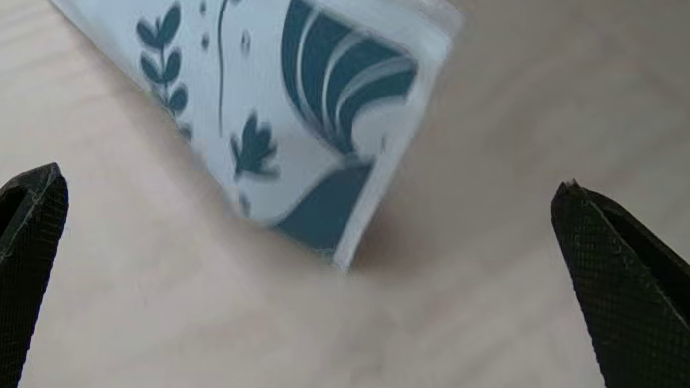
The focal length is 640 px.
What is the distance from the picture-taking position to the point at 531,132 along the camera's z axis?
0.23 m

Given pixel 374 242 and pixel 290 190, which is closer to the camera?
pixel 290 190

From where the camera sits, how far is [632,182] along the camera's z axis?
0.728ft

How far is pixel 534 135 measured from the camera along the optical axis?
23.2 cm

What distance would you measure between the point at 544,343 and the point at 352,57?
0.330ft

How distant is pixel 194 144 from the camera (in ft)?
0.66

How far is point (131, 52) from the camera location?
0.22 meters

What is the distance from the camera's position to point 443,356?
0.19 meters

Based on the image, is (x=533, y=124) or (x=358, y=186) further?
(x=533, y=124)

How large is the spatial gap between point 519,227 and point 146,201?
0.12 m

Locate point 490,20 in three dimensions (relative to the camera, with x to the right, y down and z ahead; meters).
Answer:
(0.056, -0.068, 0.263)

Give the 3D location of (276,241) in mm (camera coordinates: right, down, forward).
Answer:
(-22, 15, 208)

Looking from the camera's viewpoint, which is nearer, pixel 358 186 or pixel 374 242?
pixel 358 186

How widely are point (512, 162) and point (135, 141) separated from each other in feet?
0.43

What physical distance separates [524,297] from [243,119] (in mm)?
98

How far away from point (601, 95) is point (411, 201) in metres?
0.08

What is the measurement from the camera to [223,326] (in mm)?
191

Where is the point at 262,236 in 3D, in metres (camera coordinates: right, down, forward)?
(-0.027, 0.014, 0.209)

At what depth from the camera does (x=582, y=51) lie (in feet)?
0.83

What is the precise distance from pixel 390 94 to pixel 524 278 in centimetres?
8.3

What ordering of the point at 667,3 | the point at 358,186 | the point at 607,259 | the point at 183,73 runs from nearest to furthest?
the point at 607,259
the point at 358,186
the point at 183,73
the point at 667,3

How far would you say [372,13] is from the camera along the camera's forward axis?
14.7 centimetres

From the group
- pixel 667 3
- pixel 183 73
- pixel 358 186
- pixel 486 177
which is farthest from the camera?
pixel 667 3
